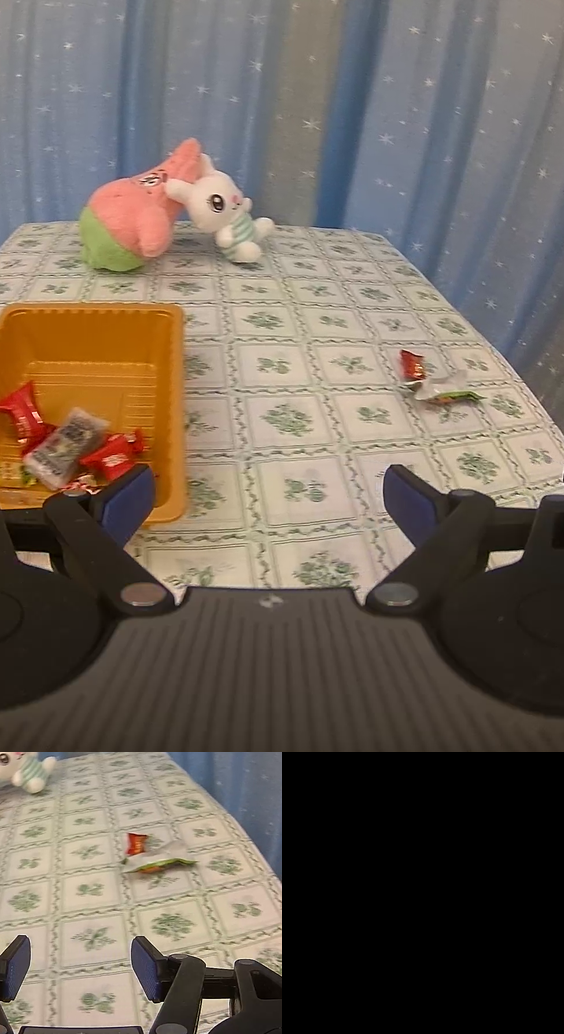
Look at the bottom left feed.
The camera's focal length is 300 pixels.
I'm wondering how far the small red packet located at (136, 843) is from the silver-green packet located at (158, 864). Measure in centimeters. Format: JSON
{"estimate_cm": 6.6}
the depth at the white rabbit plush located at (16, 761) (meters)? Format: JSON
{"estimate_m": 0.609}
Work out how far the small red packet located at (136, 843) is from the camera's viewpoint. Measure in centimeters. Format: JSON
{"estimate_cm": 48.5}
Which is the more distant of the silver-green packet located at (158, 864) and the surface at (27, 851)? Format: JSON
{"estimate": "surface at (27, 851)"}
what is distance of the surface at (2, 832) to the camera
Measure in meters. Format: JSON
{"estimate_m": 0.568}
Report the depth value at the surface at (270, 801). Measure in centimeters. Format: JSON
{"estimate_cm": 94.3}
